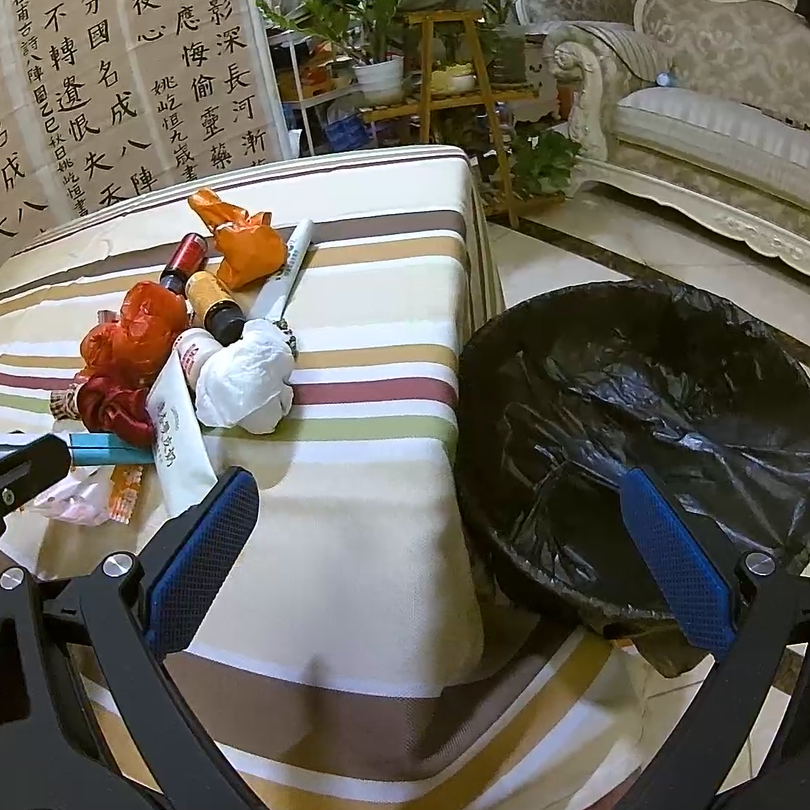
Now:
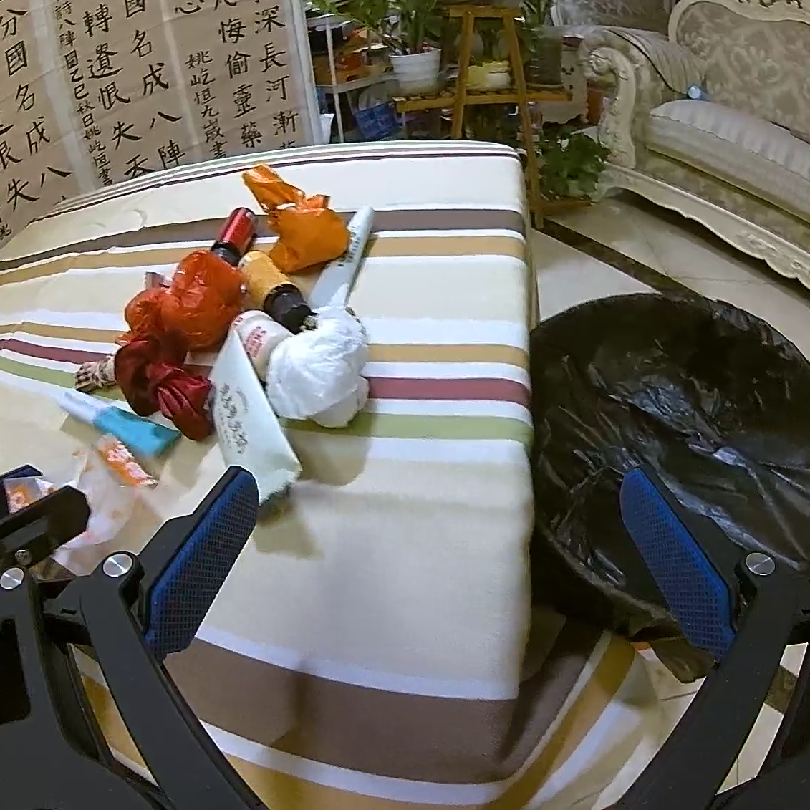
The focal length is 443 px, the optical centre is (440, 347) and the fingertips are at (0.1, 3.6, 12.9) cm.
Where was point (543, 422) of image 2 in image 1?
[502, 419]
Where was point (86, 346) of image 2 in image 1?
[57, 373]
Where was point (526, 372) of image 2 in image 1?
[451, 369]
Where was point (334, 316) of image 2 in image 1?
[257, 328]
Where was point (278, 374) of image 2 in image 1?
[206, 387]
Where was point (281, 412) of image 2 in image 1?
[209, 421]
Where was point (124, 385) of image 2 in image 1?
[85, 418]
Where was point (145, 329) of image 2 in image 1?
[99, 363]
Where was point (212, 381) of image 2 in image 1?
[150, 400]
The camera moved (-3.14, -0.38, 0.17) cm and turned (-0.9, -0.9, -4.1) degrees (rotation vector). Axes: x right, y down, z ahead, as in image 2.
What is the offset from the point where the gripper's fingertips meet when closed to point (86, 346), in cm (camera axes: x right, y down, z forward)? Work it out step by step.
In image 1: (57, 373)
Lens distortion: too large to triangulate
Depth by eye: about 22.6 cm
Right of the camera: about -23.8 cm
Down from the camera: about -0.1 cm
Offset = (right, down, depth) - fingertips = (-23.8, -0.1, 22.6) - (0.1, 3.6, 12.9) = (-23.9, -3.7, 9.7) cm
Between the fingers? no
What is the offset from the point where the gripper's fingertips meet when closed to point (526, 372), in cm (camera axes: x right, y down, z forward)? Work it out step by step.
In image 1: (451, 369)
Lens distortion: small
With the camera's turn undone = (451, 369) rotated by (0.9, 0.9, 4.1) degrees = (457, 363)
Shift in x = 457 - 526 = -69 px
Pixels from centre = 457 - 440 = 17 px
Depth = (focal length * move right - pixels from centre * move ahead) / shift = (443 * (-3.14) - 17 * 0.17) / (-69) = (-1391.02 - 2.89) / (-69) = -1393.91 / (-69) = 20.2 cm
Right of the camera = (x - centre x) * depth / focal length = (526 - 440) * 20.2 / 443 = 3.9 cm
Down from the camera = (y - centre y) * depth / focal length = (372 - 347) * 20.2 / 443 = 1.1 cm
Offset = (right, down, depth) - fingertips = (3.9, 1.1, 20.2) - (0.1, 3.6, 12.9) = (3.8, -2.5, 7.3) cm
Between the fingers? no
